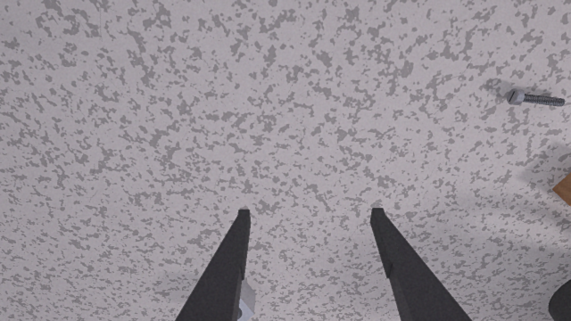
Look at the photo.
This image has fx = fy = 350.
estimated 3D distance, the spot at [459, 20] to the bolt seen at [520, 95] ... 5.7 centimetres
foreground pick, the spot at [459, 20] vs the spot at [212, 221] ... The spot at [459, 20]
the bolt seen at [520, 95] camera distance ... 19.9 centimetres
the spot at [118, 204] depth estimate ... 25.5 centimetres
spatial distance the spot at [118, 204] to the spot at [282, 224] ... 12.1 centimetres
